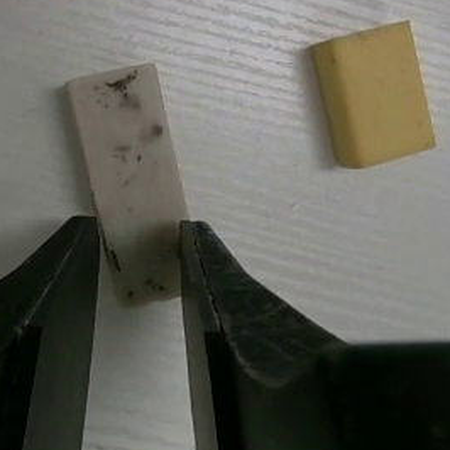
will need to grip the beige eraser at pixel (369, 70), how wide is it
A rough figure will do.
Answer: 2 cm.
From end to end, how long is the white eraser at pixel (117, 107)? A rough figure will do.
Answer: 5 cm.
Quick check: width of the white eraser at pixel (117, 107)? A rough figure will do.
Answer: 2 cm.
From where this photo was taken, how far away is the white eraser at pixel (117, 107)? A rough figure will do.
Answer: 15 cm.
